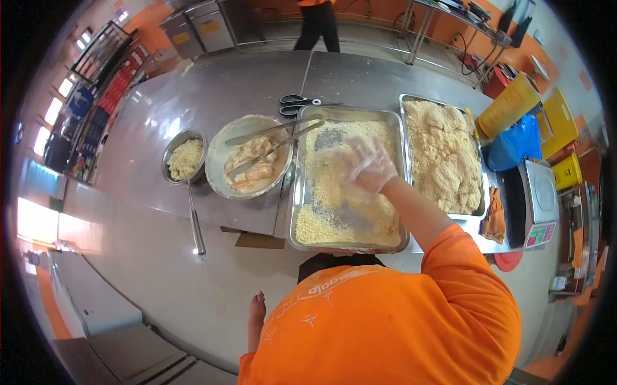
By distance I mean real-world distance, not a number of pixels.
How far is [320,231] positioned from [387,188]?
0.606ft

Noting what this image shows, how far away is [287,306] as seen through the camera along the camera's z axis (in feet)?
0.791

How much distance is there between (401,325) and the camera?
15.6 centimetres

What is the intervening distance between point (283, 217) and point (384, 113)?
16.01 inches

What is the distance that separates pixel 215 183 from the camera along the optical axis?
0.450 metres

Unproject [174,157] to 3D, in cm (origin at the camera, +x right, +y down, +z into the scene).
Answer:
(-42.4, -11.8, 48.7)

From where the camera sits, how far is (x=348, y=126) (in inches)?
20.96

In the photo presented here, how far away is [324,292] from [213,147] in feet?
1.460

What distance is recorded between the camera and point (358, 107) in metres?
0.513

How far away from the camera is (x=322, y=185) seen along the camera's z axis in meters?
0.485

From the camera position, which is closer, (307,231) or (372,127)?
(307,231)

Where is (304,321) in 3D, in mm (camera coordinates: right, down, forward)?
(-11, 158, 211)

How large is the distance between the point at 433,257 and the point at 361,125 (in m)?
0.406

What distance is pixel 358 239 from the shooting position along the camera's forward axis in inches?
17.94

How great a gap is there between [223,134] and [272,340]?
0.496 m

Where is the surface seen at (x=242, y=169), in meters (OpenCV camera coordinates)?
(-0.176, -0.066, 0.469)

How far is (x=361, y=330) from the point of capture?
0.561ft

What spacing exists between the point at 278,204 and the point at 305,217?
3.02 inches

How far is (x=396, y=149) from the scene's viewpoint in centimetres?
49.4
